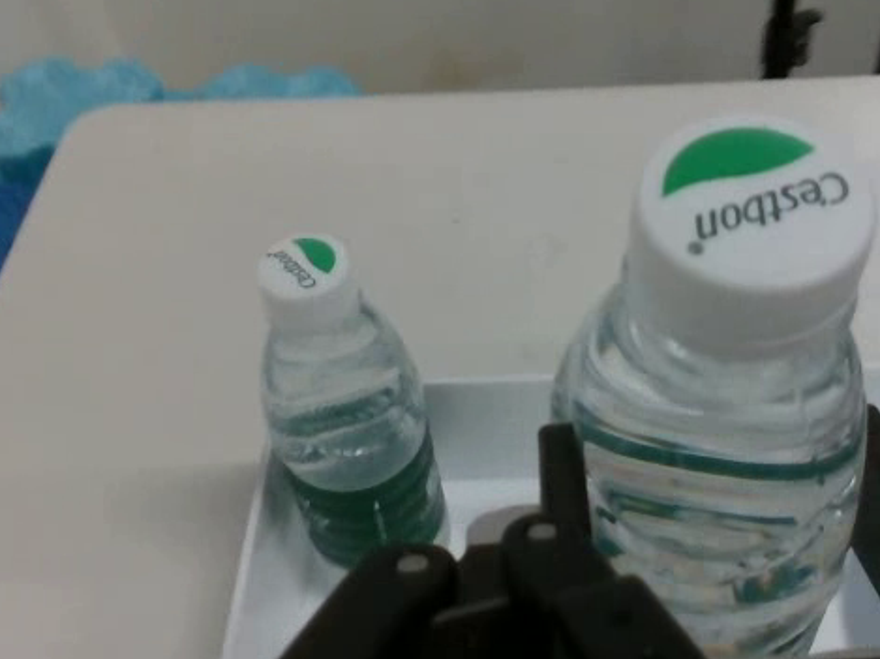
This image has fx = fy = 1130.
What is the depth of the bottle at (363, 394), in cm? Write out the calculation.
Physical size ≈ 5.7 cm
Endpoints: (265, 413), (421, 383)
Size in pixels = sqrt((421 - 265)^2 + (413 - 383)^2) = 159 px
Distance = focal length * physical size / size in pixels = 1130 * 5.7 / 159 = 40.5 cm
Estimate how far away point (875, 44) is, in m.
1.105
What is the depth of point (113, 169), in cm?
71.5
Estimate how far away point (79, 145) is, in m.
0.732
